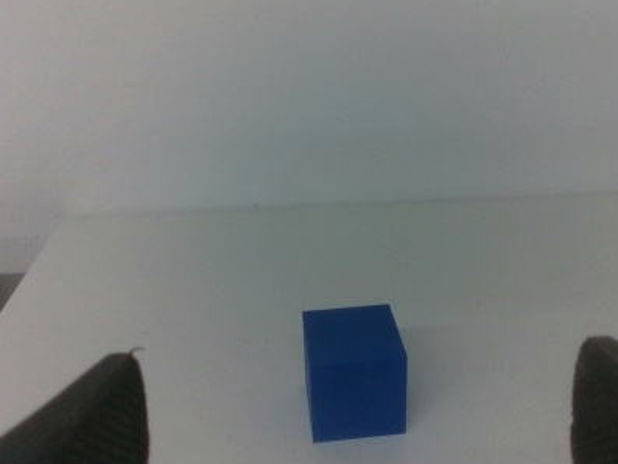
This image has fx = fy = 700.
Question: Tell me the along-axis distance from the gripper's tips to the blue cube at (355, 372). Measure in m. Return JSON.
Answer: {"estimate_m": 0.200}

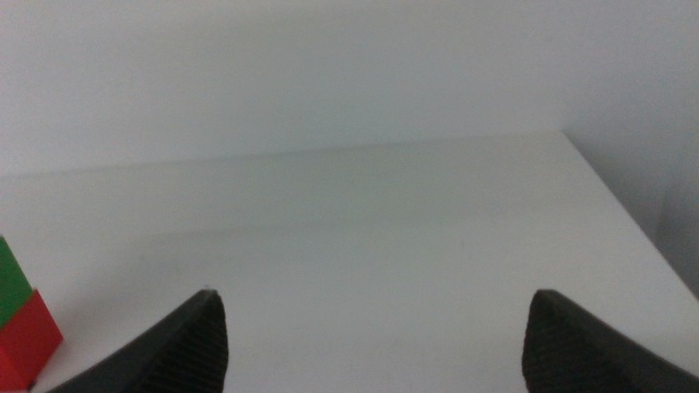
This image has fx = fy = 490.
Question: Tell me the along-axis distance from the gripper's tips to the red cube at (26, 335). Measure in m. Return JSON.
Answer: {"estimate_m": 0.191}

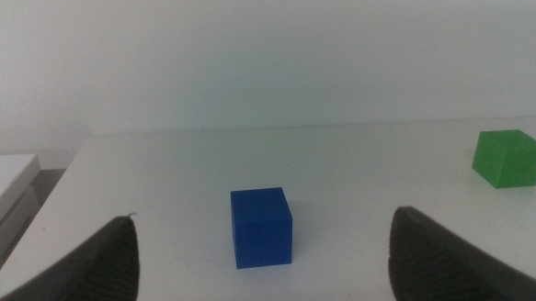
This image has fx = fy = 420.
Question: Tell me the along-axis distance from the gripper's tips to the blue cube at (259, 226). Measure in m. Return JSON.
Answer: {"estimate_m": 0.200}

